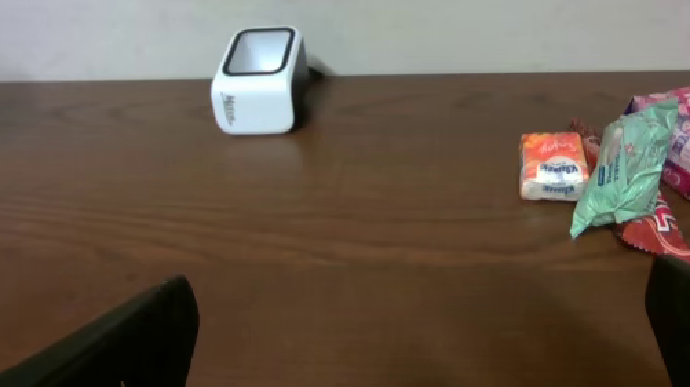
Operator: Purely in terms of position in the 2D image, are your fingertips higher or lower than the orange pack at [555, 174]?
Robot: lower
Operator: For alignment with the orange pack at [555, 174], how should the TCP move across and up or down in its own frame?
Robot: 117 millimetres right / 103 millimetres down
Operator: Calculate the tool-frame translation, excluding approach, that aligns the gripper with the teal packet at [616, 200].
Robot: 144 millimetres right / 95 millimetres down
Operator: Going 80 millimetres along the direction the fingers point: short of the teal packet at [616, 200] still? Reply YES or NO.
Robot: YES
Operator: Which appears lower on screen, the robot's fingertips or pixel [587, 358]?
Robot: pixel [587, 358]
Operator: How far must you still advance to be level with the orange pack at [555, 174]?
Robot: 249 millimetres
